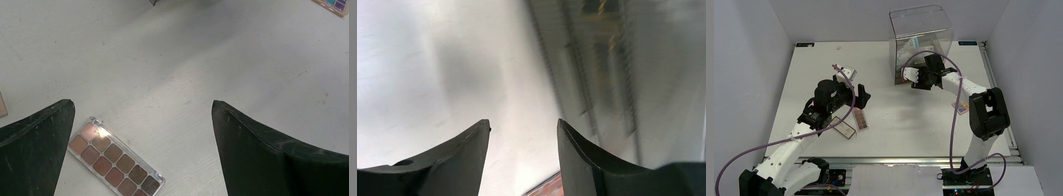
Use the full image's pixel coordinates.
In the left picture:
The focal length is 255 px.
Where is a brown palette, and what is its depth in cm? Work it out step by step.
Location: (115, 164)
Opposite edges: (100, 180), (129, 148)
Apparent size = √((129 − 100)² + (180 − 148)²) = 43 px
True size ≈ 5.3 cm
Distance from the camera = focal length × true size / apparent size = 255 × 5.3 / 43 = 31.4 cm
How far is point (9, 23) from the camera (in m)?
0.372
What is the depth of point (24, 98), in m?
0.341
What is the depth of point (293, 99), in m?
0.400
